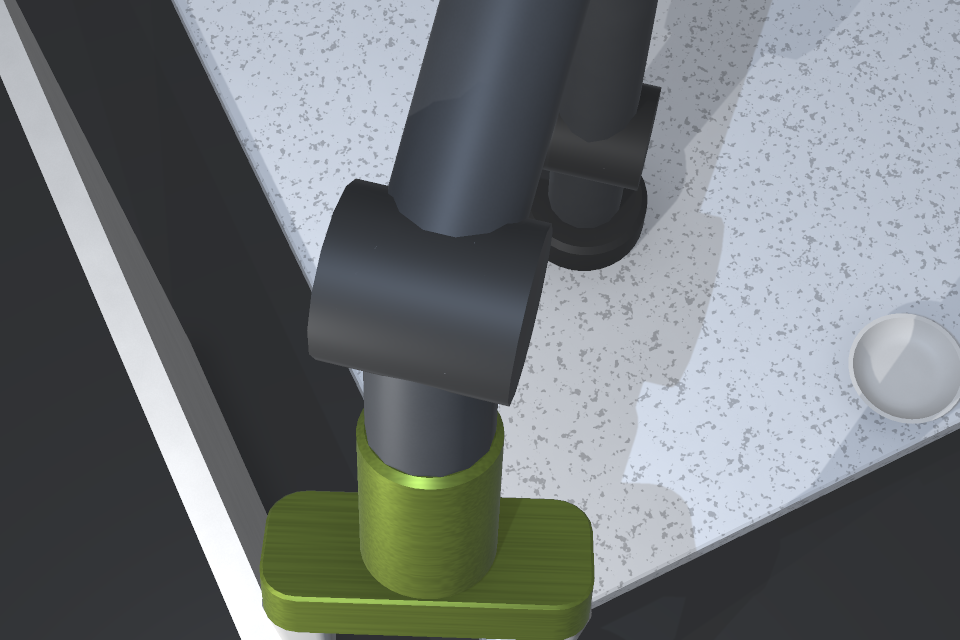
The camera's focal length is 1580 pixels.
Report the depth difference of the spot at x=27, y=473 with respect to the spot at x=536, y=195.
Options: 0.41 m | 0.83 m
0.83 m

Find the distance between the bowl near x=906, y=368 and the camera.
Options: 1.04 m | 2.02 m | 0.28 m | 0.54 m
1.04 m

camera to the spot at x=658, y=47 distance pls
Options: 0.74 m | 0.31 m | 0.48 m | 1.14 m
1.14 m

